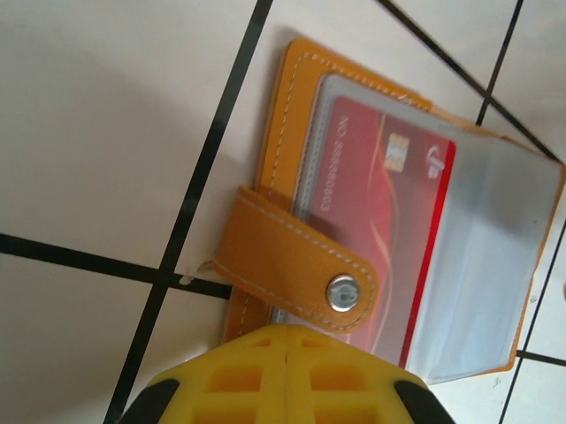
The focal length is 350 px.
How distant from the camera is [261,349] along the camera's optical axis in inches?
3.02

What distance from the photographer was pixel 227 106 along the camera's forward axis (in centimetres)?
9.0

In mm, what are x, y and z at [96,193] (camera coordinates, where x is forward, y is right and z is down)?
(78, -42, -5)

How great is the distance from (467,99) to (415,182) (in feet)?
0.164

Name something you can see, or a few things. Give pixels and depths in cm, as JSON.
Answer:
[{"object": "credit card", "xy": [380, 221], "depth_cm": 11.0}, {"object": "card holder", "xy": [281, 132], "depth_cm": 9.3}]

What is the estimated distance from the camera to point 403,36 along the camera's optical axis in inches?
4.53

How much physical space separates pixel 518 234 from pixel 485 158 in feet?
0.140

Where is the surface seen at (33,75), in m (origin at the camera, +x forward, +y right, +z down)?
(0.070, -0.050, -0.028)

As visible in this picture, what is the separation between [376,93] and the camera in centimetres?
10.4

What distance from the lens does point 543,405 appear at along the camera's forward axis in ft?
0.689

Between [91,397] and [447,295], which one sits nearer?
[91,397]

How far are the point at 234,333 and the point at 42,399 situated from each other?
0.046m

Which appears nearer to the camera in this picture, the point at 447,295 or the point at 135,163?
the point at 135,163

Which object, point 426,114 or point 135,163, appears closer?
point 135,163

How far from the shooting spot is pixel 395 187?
0.362 feet

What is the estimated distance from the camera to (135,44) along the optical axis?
0.078 m

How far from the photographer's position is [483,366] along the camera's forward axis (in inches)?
6.14
